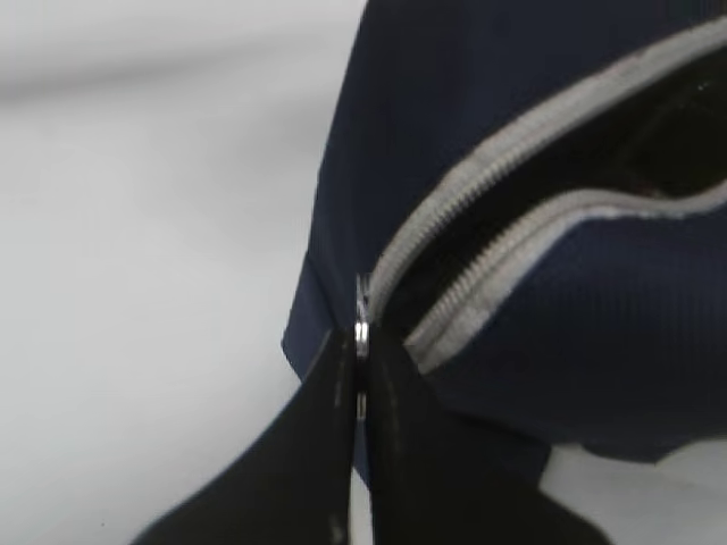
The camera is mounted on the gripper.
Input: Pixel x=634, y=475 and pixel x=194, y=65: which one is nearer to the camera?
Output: pixel x=634, y=475
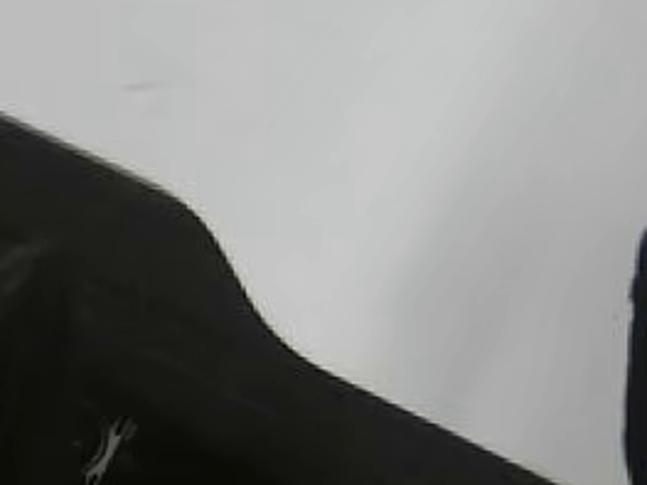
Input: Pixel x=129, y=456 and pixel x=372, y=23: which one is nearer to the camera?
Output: pixel x=372, y=23
